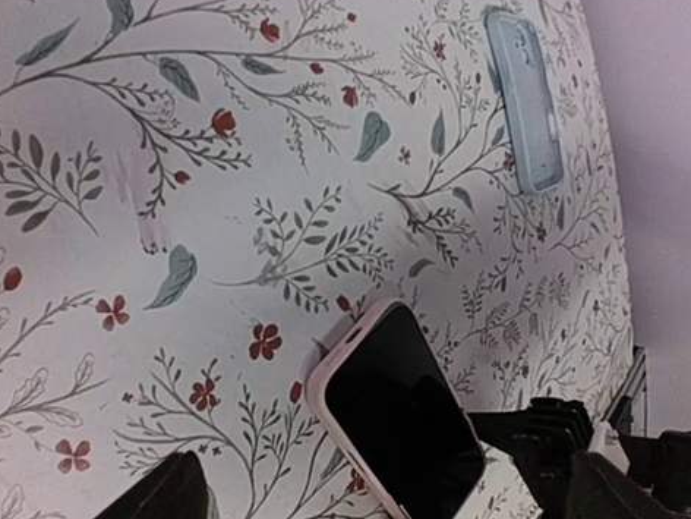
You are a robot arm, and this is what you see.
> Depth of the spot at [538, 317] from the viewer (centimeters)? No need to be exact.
39cm
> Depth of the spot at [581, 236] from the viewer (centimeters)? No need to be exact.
47cm
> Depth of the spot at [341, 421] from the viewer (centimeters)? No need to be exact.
22cm
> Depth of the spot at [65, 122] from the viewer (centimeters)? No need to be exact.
15cm
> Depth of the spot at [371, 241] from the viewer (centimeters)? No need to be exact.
26cm
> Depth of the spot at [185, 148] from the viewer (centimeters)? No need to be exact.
19cm
